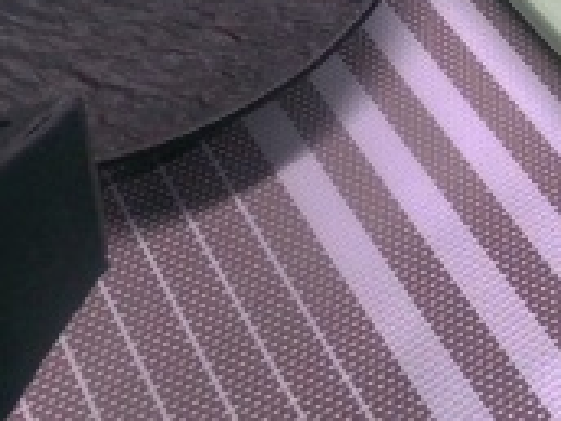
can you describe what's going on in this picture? it's a close view of a woven surface with dark brown and pale purplish-white stripes, some thin and some wide. a dark, rough-textured thing with a curved edge sits at the top left and casts a shadow. there's also a dark angular shape at the left edge and a bit of something pale green in the top right corner.
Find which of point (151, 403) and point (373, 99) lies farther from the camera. Point (373, 99).
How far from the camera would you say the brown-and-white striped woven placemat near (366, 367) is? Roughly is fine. 6 inches.
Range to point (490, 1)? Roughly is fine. 8 inches.
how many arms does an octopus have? an octopus has eight arms.
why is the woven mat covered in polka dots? it isn't, it has stripes
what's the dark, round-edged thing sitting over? the striped woven mat
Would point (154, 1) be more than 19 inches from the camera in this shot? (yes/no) No.
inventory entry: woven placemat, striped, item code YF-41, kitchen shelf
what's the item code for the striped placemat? the item code is YF-41.
